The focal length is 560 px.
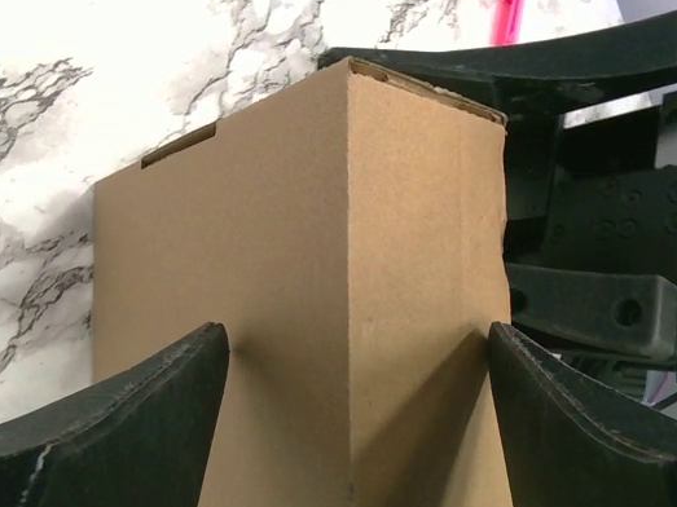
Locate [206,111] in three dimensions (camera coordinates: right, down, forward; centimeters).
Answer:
(-6.8, -7.4, 29.9)

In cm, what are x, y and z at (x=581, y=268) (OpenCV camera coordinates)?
(7.9, 0.5, 17.7)

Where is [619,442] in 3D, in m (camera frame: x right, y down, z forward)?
(0.036, 0.024, 0.068)

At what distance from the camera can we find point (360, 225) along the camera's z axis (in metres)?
0.119

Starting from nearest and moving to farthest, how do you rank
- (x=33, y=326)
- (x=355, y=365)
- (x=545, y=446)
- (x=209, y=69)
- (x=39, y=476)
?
(x=39, y=476) → (x=545, y=446) → (x=355, y=365) → (x=33, y=326) → (x=209, y=69)

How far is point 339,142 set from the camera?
0.120m

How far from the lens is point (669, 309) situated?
0.146m

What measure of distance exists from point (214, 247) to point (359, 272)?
5.8cm

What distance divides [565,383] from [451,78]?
12.5 centimetres

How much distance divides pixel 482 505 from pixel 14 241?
21.2cm

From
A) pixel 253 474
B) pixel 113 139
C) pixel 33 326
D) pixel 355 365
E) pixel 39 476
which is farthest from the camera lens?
pixel 113 139

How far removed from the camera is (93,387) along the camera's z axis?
102 mm

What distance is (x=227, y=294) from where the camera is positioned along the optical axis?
152 mm

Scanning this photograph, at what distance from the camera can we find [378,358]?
0.119m

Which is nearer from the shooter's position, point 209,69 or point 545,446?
point 545,446

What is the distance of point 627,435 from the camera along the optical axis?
0.234 ft

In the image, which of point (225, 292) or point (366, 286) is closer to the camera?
point (366, 286)

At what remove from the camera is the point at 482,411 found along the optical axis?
0.463 feet

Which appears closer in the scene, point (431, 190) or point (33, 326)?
point (431, 190)

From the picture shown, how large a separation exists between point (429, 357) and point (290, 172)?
0.054 m

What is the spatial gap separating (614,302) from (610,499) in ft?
0.310

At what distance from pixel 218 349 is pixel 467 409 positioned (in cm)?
6.4

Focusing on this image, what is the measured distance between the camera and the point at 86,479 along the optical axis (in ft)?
0.259
